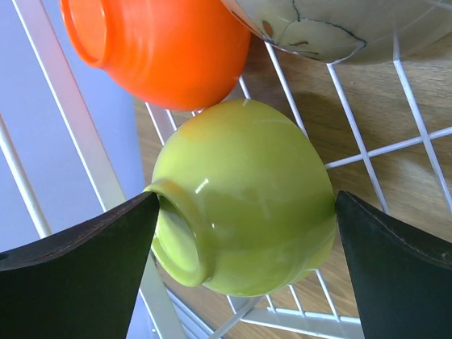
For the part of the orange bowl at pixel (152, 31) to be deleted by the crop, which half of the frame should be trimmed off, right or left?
Left
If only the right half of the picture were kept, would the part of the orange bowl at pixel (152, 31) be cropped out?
Yes
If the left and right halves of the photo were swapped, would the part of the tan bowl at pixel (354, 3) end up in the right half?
No
